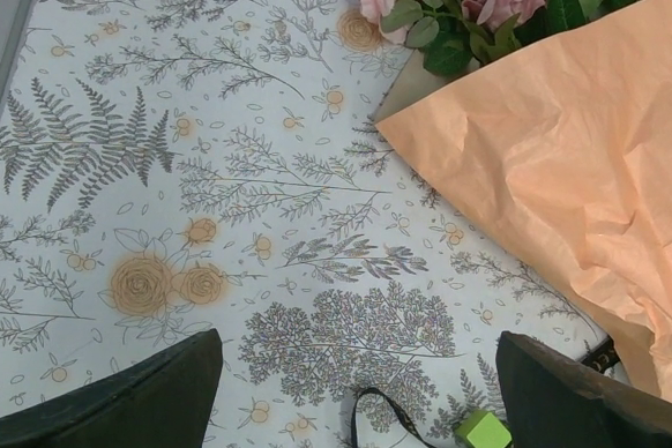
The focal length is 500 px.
Q: Looking at this frame, should the TCP go left to align with the paper at (584,147)? Yes or no?
A: No.
